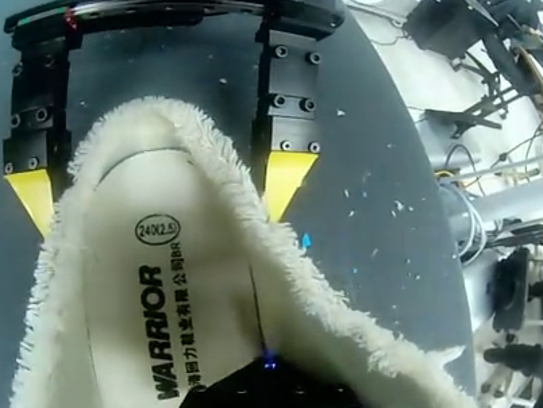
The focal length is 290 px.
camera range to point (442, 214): 18 cm.
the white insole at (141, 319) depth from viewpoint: 9 cm.
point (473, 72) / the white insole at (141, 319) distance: 263 cm.
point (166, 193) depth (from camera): 10 cm.
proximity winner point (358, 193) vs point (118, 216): Point (118, 216).
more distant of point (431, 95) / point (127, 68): Point (431, 95).
